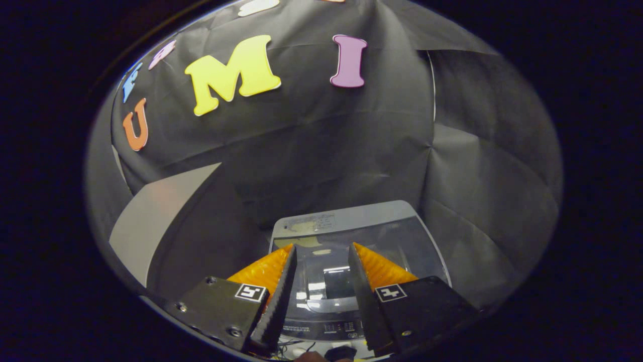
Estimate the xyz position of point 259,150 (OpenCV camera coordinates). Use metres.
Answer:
(-0.259, -0.148, 0.582)

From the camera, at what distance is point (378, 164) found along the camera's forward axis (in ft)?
2.283

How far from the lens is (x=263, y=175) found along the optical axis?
0.653m

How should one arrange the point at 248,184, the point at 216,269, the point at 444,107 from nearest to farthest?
the point at 216,269
the point at 444,107
the point at 248,184

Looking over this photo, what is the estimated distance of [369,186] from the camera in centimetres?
76.4

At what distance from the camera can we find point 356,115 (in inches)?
22.37

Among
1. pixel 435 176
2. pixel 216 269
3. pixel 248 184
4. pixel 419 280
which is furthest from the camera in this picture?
pixel 248 184

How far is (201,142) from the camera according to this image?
1.612 feet

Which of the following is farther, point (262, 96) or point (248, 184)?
point (248, 184)

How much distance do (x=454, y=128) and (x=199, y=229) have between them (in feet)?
2.442

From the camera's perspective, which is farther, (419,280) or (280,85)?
(280,85)

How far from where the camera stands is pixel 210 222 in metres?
0.212

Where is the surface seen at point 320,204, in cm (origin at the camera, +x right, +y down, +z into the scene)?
(-2.7, 12.1, 80.2)

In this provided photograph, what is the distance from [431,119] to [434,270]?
56.6 centimetres

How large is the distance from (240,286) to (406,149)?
2.261ft

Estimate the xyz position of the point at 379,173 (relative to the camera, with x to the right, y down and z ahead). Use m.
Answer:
(0.246, -0.053, 0.719)

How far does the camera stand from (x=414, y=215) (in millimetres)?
315

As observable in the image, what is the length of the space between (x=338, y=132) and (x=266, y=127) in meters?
0.277

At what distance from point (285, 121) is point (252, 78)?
227mm

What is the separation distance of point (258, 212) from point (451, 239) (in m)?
0.931

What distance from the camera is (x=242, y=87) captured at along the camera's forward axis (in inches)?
15.40

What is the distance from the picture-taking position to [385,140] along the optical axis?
0.617m

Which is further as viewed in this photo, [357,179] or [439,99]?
[357,179]
